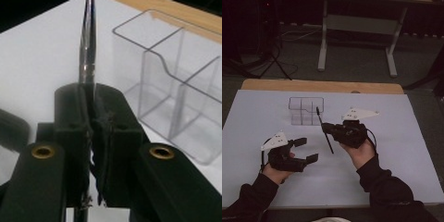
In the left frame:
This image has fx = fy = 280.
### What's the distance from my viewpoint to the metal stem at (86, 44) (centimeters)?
Around 9.8 cm.

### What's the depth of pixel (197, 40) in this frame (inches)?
Looks like 11.4 in.

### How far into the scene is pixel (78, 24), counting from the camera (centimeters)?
It's roughly 48.5 cm from the lens.

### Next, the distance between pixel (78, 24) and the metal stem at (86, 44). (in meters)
Approximately 0.411 m.

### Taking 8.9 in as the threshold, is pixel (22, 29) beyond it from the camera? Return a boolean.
true

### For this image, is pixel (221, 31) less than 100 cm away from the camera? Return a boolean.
true

